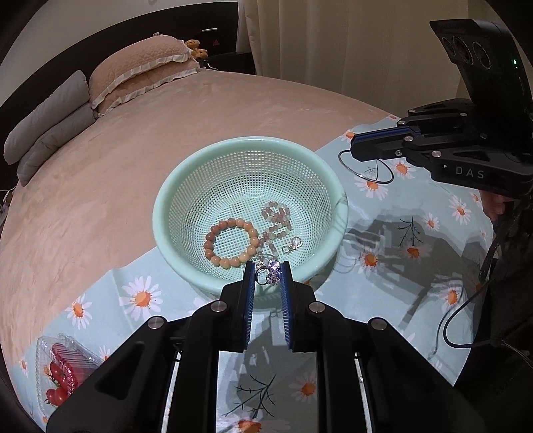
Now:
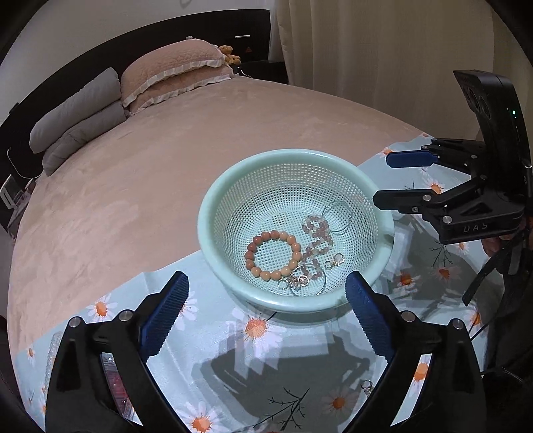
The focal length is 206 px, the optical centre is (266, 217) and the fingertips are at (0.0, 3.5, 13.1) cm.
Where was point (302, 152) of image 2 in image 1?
[257, 139]
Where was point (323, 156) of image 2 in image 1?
[278, 142]
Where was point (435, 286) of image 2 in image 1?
[405, 265]
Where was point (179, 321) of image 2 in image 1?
[146, 313]
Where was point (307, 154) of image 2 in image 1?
[262, 141]
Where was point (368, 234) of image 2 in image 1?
[326, 216]
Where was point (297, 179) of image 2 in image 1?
[254, 166]
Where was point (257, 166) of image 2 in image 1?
[211, 156]
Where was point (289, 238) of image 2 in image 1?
[246, 225]
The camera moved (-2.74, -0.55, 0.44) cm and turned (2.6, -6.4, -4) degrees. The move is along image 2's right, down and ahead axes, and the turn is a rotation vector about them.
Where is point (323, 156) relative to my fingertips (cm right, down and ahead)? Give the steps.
In image 1: (278, 142)
Lens distortion: too large to triangulate
Depth by eye ≈ 25.8 cm
Right of the camera ≈ 7.6 cm
Down from the camera ≈ -8.0 cm
From the fingertips = (right, down, depth) - fingertips = (7.6, -8.0, 25.8) - (0.0, 3.5, 13.1) = (7.6, -11.5, 12.7) cm
Between the fingers? no
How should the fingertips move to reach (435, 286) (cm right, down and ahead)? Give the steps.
In image 1: (405, 265)
Lens distortion: too large to triangulate
Depth by eye ≈ 19.9 cm
Right of the camera ≈ 23.3 cm
Down from the camera ≈ 9.6 cm
From the fingertips = (right, down, depth) - fingertips = (23.3, 9.6, 19.9) - (0.0, 3.5, 13.1) = (23.3, 6.1, 6.8) cm
Between the fingers? no
